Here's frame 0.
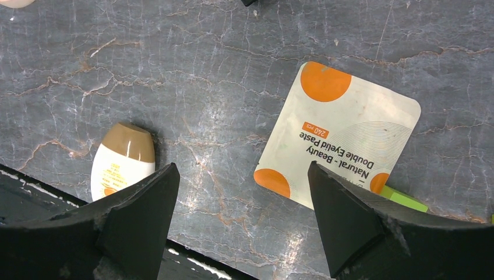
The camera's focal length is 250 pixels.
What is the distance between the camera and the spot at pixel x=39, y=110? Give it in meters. About 0.271 meters
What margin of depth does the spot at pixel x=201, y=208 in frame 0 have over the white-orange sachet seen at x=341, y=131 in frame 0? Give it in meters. About 0.033 meters
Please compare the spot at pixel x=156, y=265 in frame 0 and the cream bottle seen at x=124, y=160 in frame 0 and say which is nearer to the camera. The spot at pixel x=156, y=265 in frame 0
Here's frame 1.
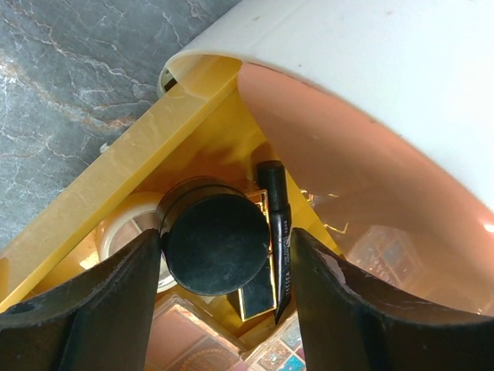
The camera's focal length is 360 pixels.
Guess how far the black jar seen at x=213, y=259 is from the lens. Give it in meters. About 0.141 meters
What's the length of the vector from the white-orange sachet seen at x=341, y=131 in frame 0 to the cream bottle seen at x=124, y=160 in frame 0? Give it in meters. About 0.188 meters
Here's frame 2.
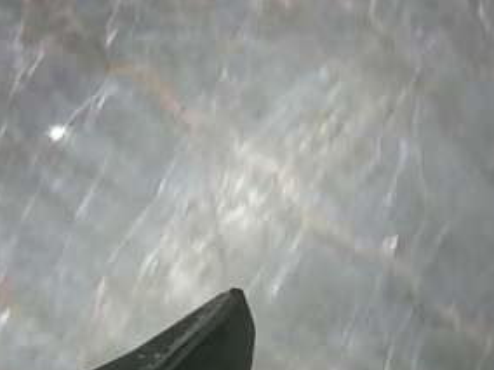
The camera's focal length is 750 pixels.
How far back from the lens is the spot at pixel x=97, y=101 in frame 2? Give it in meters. About 0.241 meters
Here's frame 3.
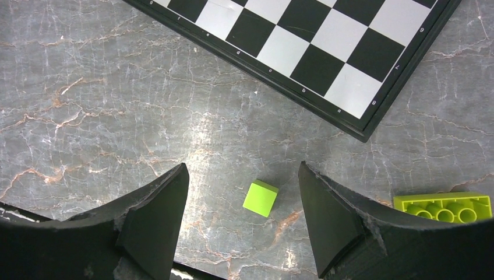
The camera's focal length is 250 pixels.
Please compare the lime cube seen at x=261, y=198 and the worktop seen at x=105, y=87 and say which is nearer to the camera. The lime cube
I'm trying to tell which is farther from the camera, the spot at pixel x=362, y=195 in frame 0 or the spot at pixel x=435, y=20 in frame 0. The spot at pixel x=435, y=20 in frame 0
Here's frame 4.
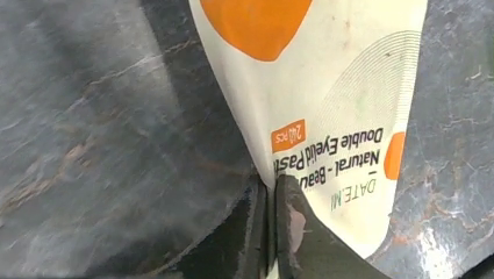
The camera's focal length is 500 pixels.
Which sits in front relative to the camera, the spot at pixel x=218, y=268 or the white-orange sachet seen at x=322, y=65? The spot at pixel x=218, y=268
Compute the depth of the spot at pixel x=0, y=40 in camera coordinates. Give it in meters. About 0.138 meters
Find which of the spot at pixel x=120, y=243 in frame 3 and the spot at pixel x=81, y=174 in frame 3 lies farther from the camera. The spot at pixel x=81, y=174 in frame 3
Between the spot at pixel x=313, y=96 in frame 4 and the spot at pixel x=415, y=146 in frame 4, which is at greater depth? The spot at pixel x=415, y=146 in frame 4
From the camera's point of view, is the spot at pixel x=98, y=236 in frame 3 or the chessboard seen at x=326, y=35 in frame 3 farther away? The chessboard seen at x=326, y=35 in frame 3
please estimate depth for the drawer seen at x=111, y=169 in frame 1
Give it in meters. About 0.132 meters
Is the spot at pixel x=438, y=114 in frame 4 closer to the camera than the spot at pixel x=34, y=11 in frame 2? Yes
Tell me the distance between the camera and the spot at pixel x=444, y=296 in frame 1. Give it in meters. About 0.108 meters
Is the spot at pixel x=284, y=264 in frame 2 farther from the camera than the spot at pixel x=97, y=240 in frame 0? Yes
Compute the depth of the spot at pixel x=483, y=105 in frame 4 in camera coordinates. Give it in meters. About 0.210 meters
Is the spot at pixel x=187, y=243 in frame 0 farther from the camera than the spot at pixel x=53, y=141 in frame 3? No
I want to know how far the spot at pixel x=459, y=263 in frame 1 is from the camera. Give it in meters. About 0.089 meters
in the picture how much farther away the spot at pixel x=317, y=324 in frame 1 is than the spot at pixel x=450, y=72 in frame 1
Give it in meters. About 0.020 meters
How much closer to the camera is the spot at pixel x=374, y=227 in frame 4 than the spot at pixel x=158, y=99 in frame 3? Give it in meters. 0.084 meters
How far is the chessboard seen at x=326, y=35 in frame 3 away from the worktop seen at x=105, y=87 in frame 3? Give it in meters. About 0.242 meters
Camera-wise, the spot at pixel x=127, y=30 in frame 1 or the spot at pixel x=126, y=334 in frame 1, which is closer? The spot at pixel x=126, y=334 in frame 1
